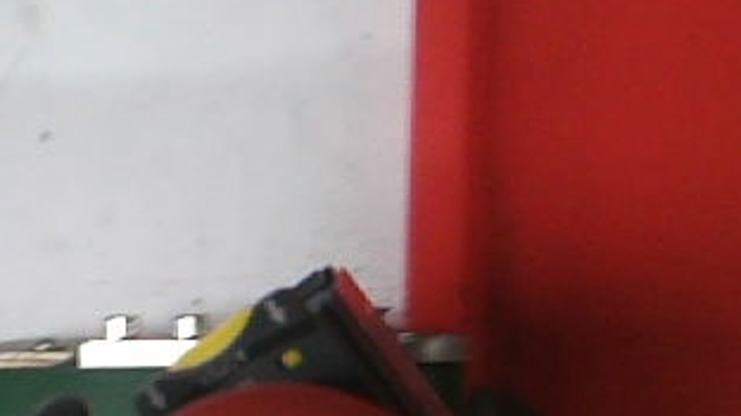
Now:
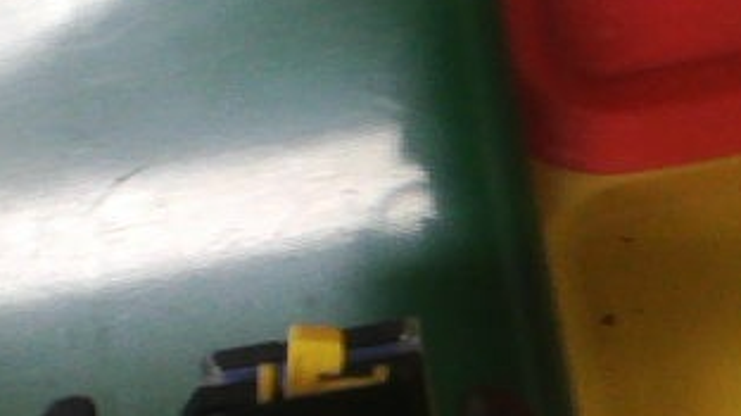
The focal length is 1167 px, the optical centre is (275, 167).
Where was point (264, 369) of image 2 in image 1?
moved
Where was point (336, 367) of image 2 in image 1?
moved
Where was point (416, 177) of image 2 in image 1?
out of view
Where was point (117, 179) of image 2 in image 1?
out of view
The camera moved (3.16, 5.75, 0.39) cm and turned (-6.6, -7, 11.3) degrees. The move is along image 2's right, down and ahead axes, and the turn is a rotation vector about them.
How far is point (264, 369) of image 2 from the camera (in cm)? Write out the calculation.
In image 1: it moved, so can't triangulate
Depth ≈ 11.9 cm
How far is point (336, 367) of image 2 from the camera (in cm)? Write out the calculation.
In image 1: it moved, so can't triangulate
Depth ≈ 11.6 cm
